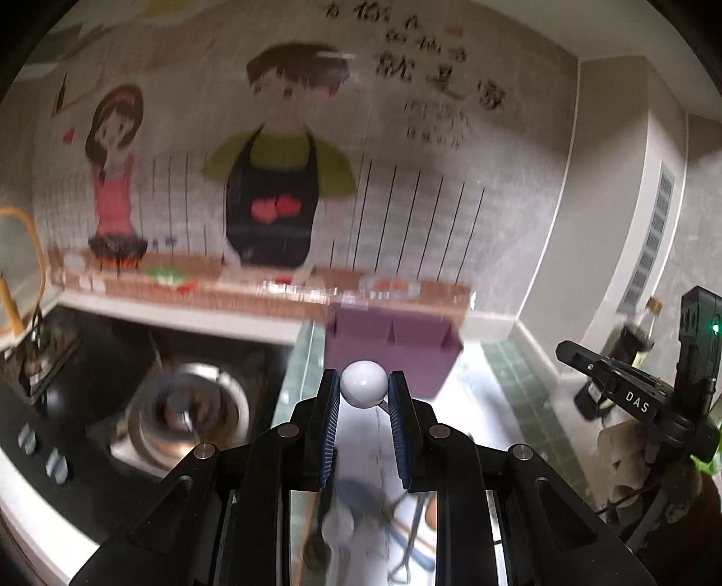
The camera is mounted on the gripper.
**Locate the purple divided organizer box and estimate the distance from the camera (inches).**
(393, 347), 13.9 inches

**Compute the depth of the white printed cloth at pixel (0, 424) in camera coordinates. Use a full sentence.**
I can't see the white printed cloth here.

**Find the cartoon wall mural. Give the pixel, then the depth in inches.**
(271, 180), 16.1 inches

